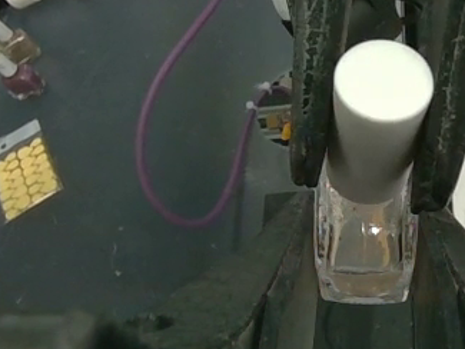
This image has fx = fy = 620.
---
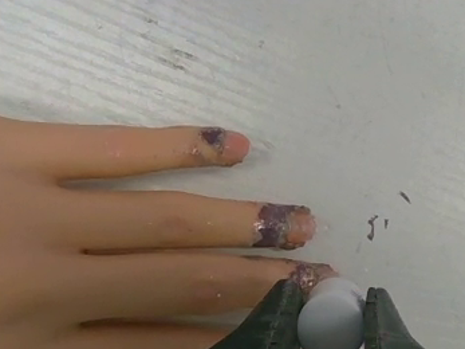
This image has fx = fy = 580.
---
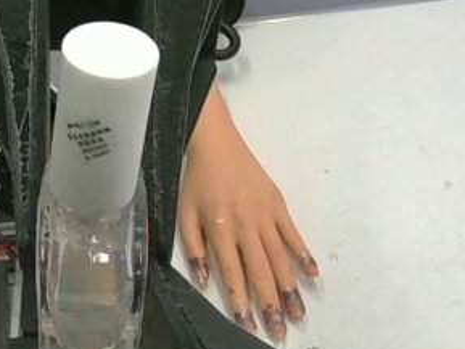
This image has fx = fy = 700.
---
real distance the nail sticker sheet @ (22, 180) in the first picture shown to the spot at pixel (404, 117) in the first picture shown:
66.3 centimeters
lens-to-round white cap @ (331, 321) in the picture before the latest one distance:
12.3 centimeters
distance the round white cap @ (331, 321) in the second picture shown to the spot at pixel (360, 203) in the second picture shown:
7.8 centimeters
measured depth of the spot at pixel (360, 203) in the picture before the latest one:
19.4 centimeters
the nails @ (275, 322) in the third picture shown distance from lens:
54.4 centimeters
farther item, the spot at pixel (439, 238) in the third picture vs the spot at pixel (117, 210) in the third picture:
the spot at pixel (439, 238) in the third picture
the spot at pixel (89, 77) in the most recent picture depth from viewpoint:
10.0 centimeters
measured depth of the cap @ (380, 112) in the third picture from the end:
8.7 centimeters
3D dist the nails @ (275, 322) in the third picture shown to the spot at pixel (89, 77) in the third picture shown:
46.4 centimeters
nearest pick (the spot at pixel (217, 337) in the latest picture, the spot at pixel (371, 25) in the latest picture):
the spot at pixel (217, 337) in the latest picture
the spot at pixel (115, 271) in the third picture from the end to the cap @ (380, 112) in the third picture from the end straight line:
54.5 centimeters
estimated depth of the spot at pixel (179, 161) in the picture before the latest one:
16.3 centimeters
